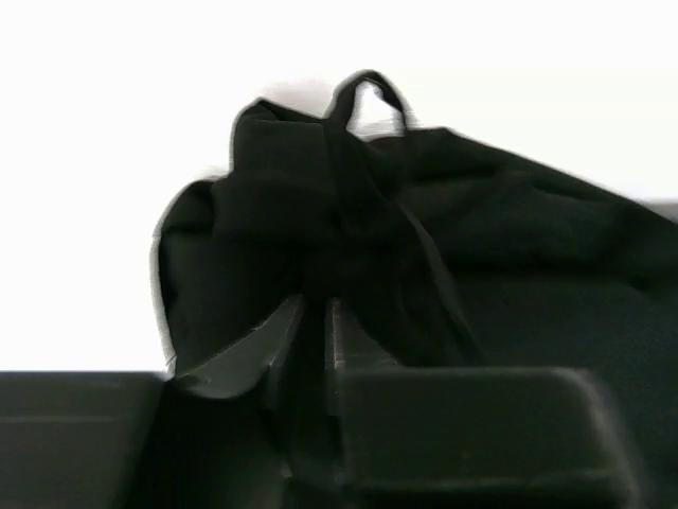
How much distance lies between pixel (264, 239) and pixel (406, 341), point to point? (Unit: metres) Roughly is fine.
0.08
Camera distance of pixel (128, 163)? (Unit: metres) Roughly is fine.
0.20
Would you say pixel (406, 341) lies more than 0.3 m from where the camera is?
Nope
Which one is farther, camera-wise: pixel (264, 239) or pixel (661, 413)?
pixel (661, 413)
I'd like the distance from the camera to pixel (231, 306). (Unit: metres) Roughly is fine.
0.16
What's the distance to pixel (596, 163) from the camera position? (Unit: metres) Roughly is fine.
0.21
